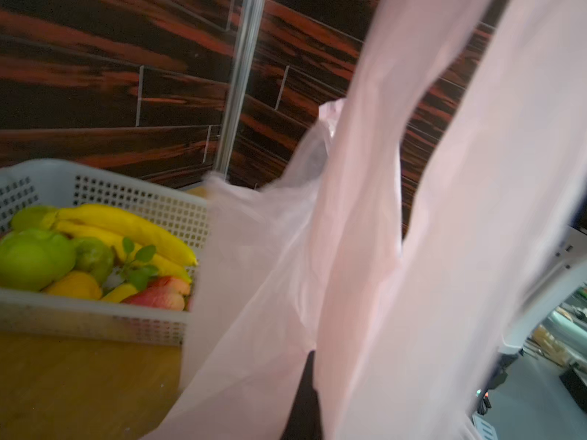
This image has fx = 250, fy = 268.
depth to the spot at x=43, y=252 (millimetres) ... 301
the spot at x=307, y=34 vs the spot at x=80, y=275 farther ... spot at x=307, y=34
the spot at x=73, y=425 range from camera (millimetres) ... 279
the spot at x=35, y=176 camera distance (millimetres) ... 426
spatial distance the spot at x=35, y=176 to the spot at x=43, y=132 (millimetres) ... 64
